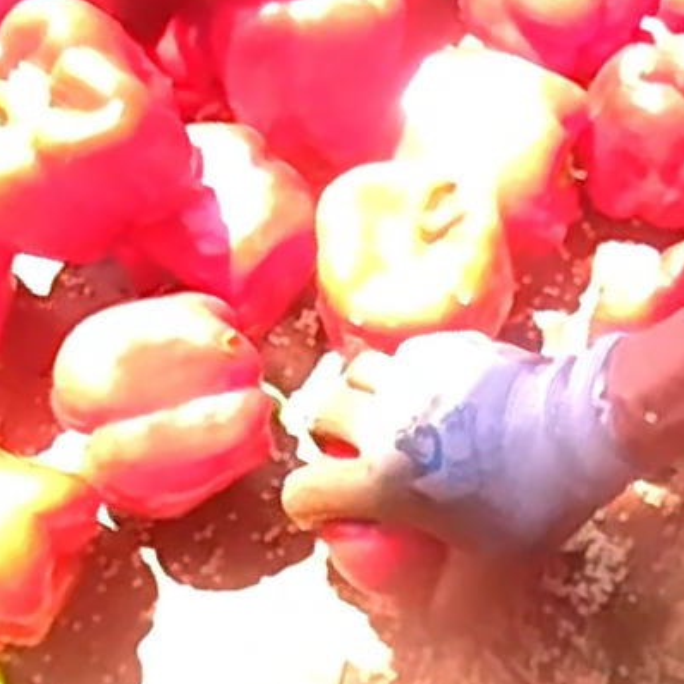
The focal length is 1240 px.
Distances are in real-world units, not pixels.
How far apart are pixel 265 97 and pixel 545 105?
14.0cm

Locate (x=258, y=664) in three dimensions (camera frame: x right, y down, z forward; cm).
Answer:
(-3.8, 14.8, 56.8)

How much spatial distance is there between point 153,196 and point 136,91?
5.6 centimetres

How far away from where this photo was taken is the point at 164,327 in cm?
54.0

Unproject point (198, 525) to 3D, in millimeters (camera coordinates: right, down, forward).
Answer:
(-69, 88, 599)

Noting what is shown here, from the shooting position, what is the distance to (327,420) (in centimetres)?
55.3

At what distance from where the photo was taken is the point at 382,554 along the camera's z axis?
53.7 centimetres

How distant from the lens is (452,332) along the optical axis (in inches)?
21.84

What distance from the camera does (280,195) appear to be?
604 mm

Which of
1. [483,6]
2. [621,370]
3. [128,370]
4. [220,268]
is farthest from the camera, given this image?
[483,6]

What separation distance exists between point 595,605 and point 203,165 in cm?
28.6

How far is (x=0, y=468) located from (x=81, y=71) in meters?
0.172

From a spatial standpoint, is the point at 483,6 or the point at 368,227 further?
the point at 483,6

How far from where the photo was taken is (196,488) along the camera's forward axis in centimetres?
54.9

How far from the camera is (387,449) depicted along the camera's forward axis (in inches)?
20.28

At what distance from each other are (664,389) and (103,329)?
0.239 metres

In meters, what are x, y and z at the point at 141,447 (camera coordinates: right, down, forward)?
(-0.085, 0.045, 0.528)

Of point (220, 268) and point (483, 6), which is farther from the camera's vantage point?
point (483, 6)

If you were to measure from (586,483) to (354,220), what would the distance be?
18.8 centimetres

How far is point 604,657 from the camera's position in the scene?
0.590 meters

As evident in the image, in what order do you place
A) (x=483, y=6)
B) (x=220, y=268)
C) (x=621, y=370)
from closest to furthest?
(x=621, y=370) < (x=220, y=268) < (x=483, y=6)

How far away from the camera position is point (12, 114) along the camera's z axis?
1.776 ft
